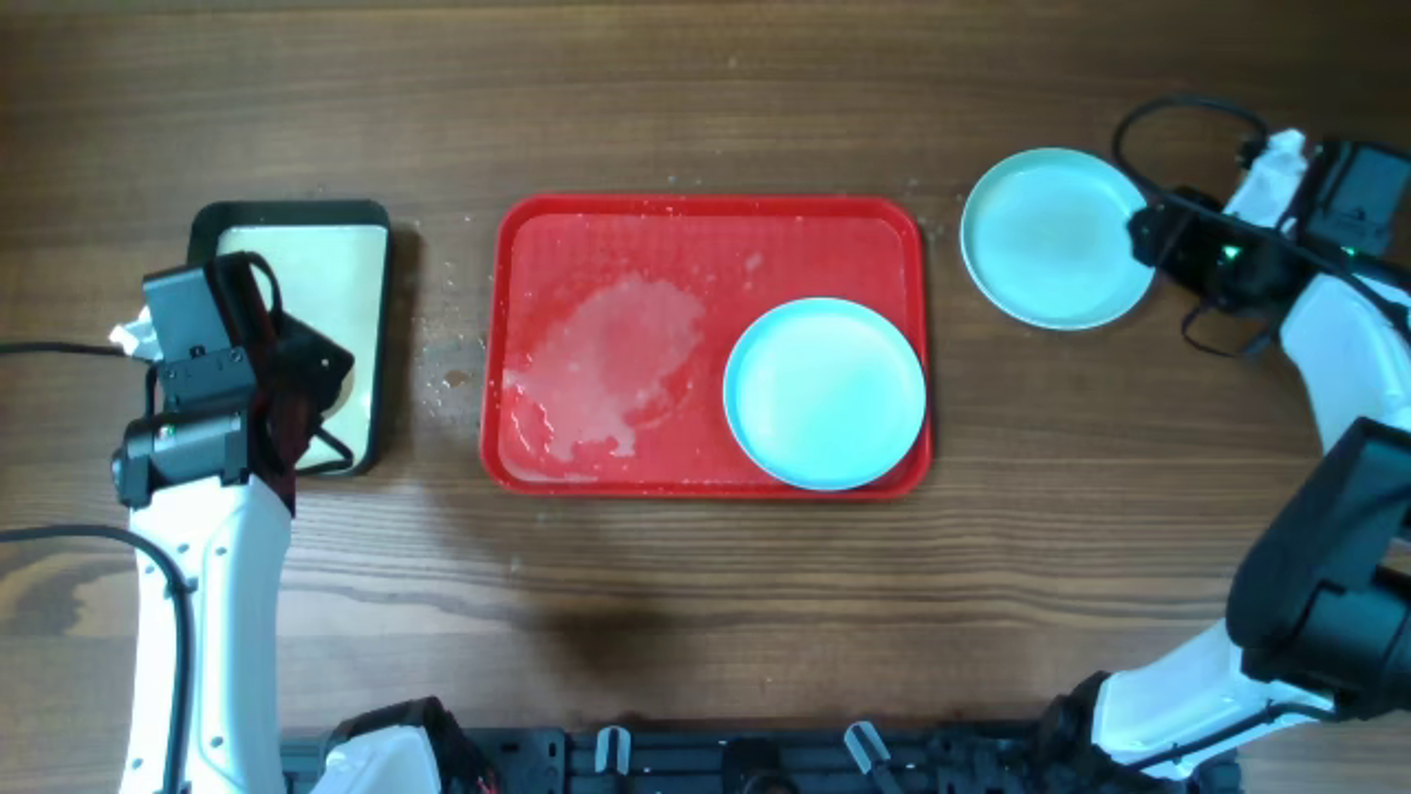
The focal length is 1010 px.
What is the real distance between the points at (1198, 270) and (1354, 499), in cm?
37.1
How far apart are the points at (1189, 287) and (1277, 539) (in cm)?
35.1
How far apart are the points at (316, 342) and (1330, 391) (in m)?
0.62
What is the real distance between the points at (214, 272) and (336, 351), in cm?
13.4
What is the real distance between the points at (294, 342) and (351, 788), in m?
0.29
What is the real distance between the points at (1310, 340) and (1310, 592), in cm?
19.6
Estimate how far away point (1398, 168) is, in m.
0.65
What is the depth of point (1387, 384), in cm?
50.5
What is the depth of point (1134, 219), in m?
0.86
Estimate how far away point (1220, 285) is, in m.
0.76
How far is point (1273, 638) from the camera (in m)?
0.47
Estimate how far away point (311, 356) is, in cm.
69.0
